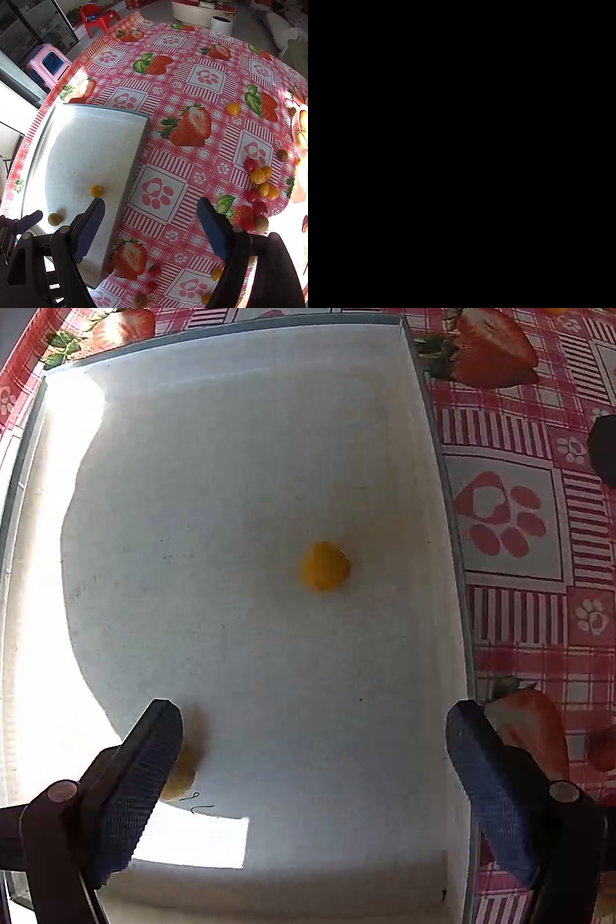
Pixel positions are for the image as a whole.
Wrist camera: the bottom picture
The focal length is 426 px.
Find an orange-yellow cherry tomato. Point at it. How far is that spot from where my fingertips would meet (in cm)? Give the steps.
Where the fingertips would meet: at (312, 703), depth ≈ 13.1 cm
Orange-yellow cherry tomato: at (324, 565), depth ≈ 17.0 cm
Ahead = object depth - fingertip depth = 17.0 - 13.1 = 3.9 cm
Right of the fingertips ≈ 0.5 cm
Down from the fingertips ≈ -4.5 cm
Distance = √(ahead² + right² + down²) = √(3.9² + 0.5² + (-4.5)²) = 6.0 cm
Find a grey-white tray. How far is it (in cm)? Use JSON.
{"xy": [430, 456], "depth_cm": 17.4}
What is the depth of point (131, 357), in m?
0.196
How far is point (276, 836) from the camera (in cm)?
15.9
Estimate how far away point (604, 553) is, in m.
0.180
